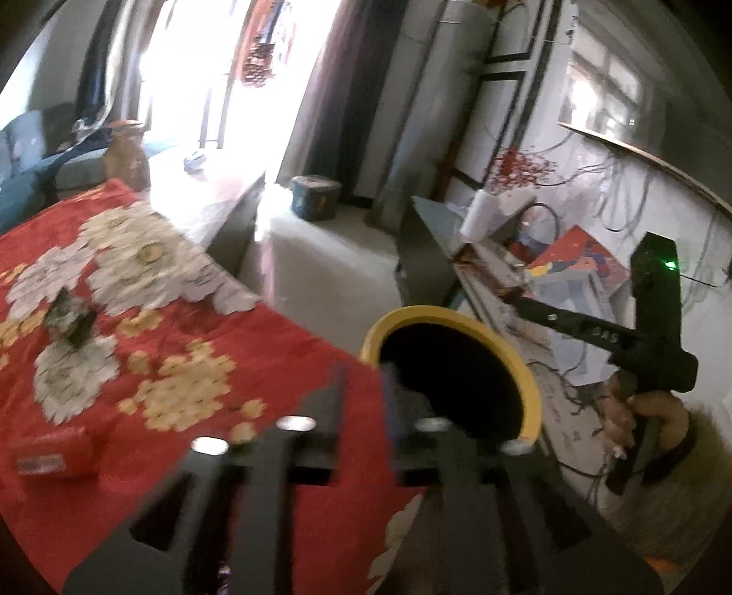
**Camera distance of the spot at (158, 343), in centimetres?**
Somewhere near 18.8 centimetres.

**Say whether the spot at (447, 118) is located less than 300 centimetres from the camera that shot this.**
Yep.

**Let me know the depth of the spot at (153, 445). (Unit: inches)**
Maybe 5.0 inches.

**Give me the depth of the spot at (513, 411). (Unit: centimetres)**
Close to 36.1 centimetres.

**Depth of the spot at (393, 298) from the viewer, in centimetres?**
131.6 centimetres from the camera.

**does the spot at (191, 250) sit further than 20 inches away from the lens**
Nope.

